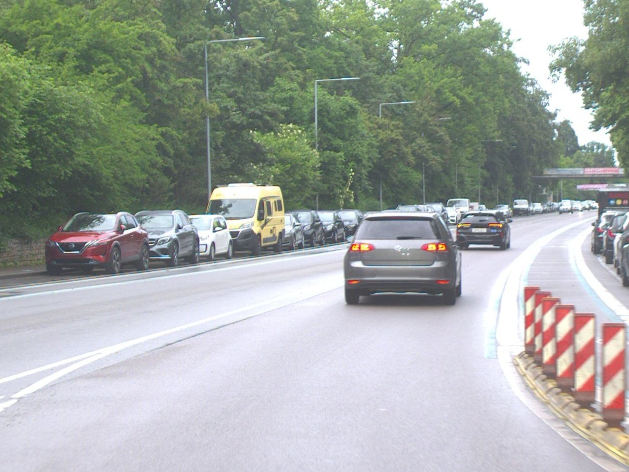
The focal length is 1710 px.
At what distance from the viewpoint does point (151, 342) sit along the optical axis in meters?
19.1

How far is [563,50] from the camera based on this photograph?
65.0 metres

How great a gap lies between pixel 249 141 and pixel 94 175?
19610mm

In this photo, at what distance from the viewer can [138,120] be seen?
171ft

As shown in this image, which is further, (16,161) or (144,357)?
(16,161)

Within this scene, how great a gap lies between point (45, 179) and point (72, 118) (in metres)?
1.95

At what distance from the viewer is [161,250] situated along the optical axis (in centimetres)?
4718

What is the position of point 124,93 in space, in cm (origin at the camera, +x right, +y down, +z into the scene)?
(-585, -434, 5266)

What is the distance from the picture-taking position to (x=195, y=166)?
6805cm

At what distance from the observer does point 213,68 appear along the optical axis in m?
68.0

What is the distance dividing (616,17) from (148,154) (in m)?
22.0

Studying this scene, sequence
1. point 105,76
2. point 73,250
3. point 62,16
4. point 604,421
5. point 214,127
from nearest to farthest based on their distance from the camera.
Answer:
point 604,421, point 73,250, point 105,76, point 62,16, point 214,127

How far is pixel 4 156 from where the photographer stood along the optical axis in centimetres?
4023

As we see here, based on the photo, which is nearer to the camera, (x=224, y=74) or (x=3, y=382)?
(x=3, y=382)

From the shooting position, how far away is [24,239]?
47.8m

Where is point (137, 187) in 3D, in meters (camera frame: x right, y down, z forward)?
(-5.88, -1.62, 56.87)

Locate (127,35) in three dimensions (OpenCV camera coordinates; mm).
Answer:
(-6149, -6557, 56118)

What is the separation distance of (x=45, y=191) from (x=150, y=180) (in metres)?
12.3

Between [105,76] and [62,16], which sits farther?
[62,16]

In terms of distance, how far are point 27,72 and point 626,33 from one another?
30.8 metres

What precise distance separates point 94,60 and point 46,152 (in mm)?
9577

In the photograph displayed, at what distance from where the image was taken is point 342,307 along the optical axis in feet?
82.8

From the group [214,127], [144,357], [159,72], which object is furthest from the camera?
[214,127]
